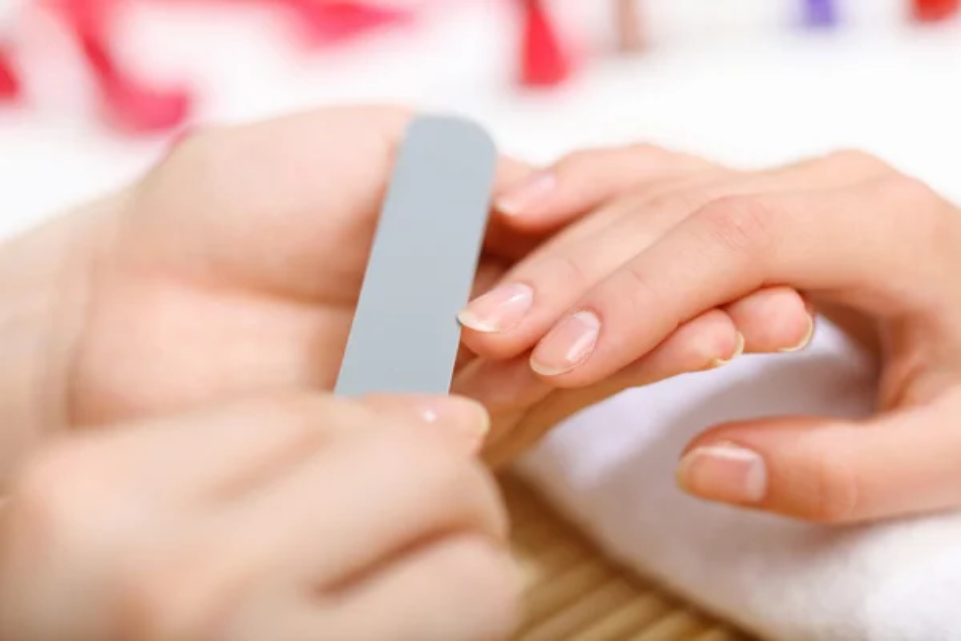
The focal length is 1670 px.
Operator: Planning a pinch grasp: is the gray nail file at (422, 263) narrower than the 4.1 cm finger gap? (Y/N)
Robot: Y
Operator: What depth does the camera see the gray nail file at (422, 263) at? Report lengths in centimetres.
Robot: Roughly 32.3 cm
